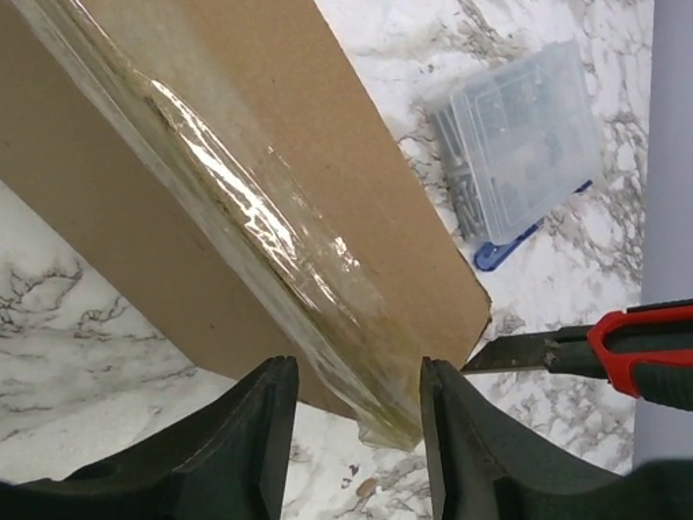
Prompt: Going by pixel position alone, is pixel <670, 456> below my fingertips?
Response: Yes.

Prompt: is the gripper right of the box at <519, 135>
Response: No.

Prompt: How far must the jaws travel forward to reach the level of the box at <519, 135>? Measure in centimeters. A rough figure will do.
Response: 32 cm.

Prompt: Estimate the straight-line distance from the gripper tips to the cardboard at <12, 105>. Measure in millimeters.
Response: 137 mm.

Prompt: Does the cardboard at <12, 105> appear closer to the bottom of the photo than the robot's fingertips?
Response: No.

